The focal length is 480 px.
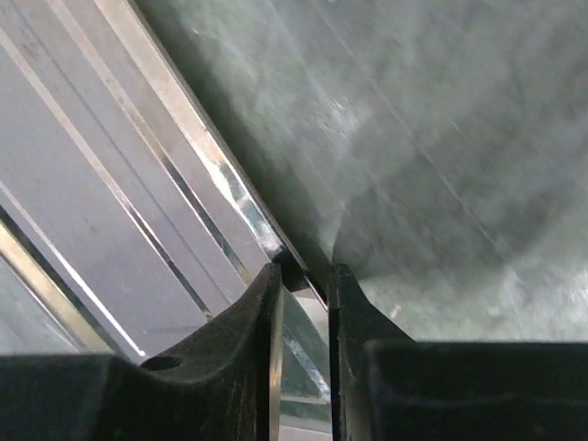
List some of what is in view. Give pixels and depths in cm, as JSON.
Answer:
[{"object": "tray", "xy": [77, 163], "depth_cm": 20.8}]

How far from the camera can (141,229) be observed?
206 mm

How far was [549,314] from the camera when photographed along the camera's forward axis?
0.372 ft

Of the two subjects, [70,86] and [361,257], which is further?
[70,86]

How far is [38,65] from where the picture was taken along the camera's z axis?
183mm

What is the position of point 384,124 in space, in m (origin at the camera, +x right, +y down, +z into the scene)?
(0.021, -0.023, 0.110)

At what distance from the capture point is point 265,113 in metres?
0.130

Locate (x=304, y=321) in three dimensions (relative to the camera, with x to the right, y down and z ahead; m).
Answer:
(0.004, 0.037, 0.174)

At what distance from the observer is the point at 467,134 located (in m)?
0.100

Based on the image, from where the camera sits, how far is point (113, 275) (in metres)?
0.252

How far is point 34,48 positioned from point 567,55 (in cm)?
17.8

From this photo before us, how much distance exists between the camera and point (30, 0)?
164 millimetres

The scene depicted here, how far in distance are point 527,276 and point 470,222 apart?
0.75 inches

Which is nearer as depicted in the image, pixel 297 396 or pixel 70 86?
pixel 70 86

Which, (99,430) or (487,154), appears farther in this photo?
(487,154)

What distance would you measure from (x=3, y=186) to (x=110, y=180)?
108 millimetres

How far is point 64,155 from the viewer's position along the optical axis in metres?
0.210

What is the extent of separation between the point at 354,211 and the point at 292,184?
21 millimetres
